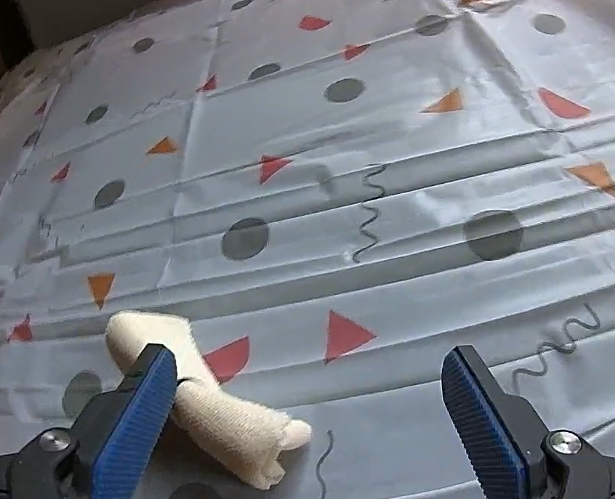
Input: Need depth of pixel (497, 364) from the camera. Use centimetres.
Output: Depth: 17.7 centimetres.
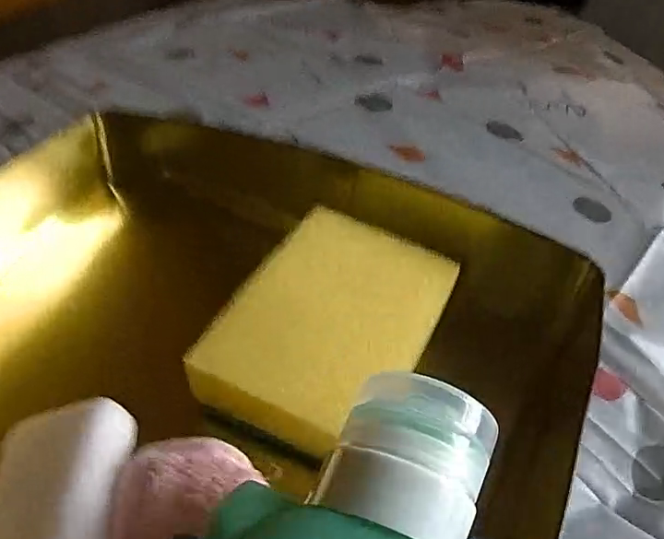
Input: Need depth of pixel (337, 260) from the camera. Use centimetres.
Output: Depth: 22.9 centimetres.
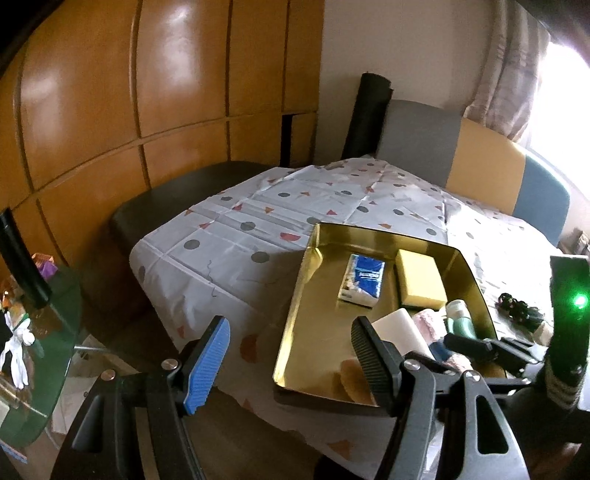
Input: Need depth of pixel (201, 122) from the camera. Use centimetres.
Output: Depth: 69.0 centimetres.
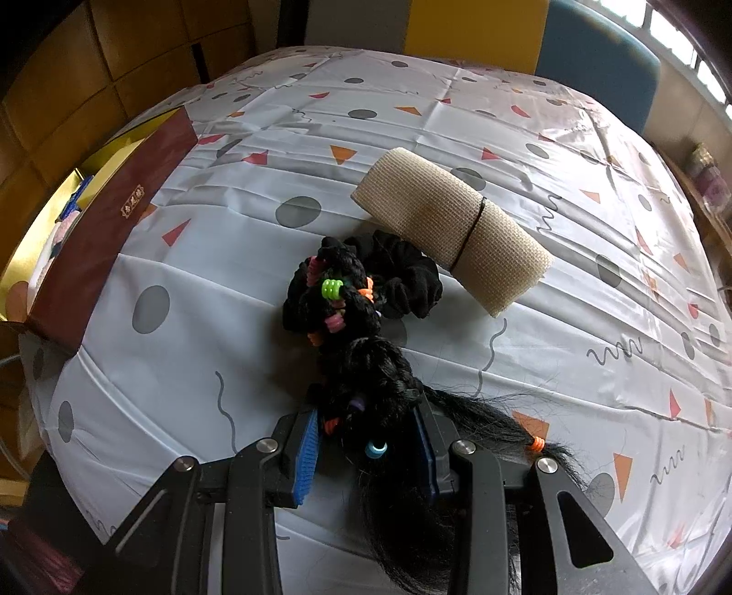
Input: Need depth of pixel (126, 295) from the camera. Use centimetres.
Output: Depth: 14.1 centimetres.
